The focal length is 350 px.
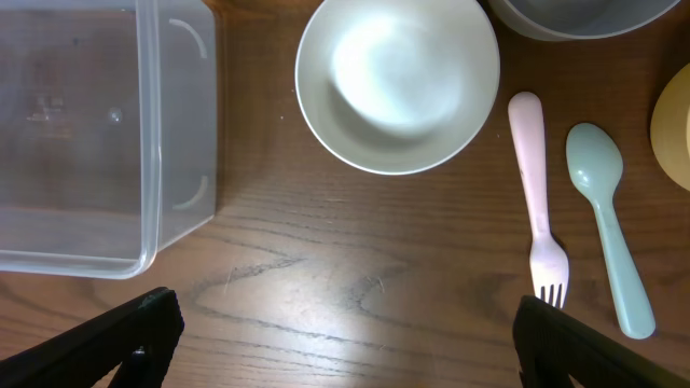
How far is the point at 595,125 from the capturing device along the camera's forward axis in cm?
23.8

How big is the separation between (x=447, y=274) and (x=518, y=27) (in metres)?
0.18

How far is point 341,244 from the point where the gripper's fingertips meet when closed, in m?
0.18

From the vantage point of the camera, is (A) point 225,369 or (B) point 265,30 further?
(A) point 225,369

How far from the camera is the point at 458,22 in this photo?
213 mm

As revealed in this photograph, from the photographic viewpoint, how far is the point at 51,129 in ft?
0.93

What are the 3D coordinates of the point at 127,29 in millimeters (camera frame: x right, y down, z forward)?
(-164, -125, 265)

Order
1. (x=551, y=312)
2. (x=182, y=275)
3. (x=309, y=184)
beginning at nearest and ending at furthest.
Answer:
(x=551, y=312) < (x=309, y=184) < (x=182, y=275)

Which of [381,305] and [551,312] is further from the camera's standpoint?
[381,305]

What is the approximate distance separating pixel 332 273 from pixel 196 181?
12.7 centimetres

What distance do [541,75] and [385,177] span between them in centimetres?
12.7

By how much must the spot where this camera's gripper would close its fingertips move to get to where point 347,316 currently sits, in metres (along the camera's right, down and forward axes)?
(0.005, 0.063, 0.182)

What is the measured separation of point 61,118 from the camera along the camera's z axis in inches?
11.08

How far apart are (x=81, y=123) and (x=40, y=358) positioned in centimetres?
28.4

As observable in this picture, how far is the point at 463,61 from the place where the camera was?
0.755 ft

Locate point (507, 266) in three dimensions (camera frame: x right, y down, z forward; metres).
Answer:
(0.122, 0.055, 0.258)

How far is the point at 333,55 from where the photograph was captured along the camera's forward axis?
0.24 m

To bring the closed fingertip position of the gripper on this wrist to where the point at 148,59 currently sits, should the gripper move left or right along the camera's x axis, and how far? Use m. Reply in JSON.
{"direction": "left", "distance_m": 0.096}

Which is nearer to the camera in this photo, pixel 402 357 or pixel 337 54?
pixel 337 54

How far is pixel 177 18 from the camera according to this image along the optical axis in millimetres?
231

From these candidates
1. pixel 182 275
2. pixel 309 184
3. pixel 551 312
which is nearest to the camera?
pixel 551 312

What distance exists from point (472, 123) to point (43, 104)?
33.1 centimetres

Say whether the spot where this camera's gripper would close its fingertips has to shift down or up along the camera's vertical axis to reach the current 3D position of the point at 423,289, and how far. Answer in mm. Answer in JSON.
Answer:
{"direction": "down", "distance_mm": 39}

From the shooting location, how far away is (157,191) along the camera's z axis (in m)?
0.18

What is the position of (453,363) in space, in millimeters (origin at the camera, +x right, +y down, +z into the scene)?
(87, 134, 272)

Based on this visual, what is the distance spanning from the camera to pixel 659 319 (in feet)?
0.82

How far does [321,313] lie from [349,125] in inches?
5.86
